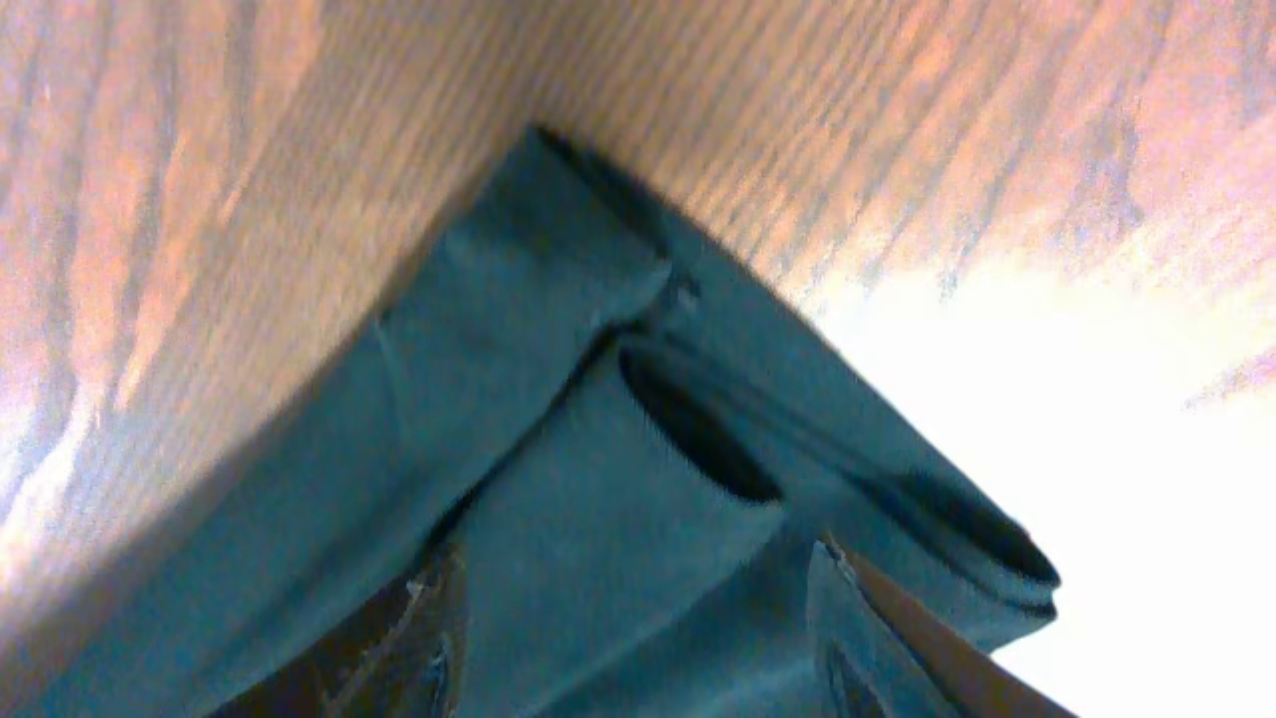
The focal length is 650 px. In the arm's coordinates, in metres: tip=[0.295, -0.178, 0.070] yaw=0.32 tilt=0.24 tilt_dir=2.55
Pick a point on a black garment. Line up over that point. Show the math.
Black garment: at (591, 405)
Spot straight below the gripper: (675, 424)
Gap right in the image ~ -0.022 m
Gap up in the image ~ 0.004 m
Image right, in the arm's axes = (cos(yaw), sin(yaw)) = (cos(0.32), sin(0.32)) = (0.949, 0.315)
Image up, in the arm's axes = (-sin(yaw), cos(yaw)) = (-0.315, 0.949)
Move = gap right * image right + gap up * image up = -0.022 * (0.949, 0.315) + 0.004 * (-0.315, 0.949) = (-0.022, -0.003) m
Goal = tip + move = (0.295, -0.178) + (-0.022, -0.003) = (0.273, -0.181) m
Length of the move = sqrt((-0.022)**2 + (-0.003)**2) = 0.022 m
Lined up before the move (within 0.02 m)? 0.022 >= 0.02, so no
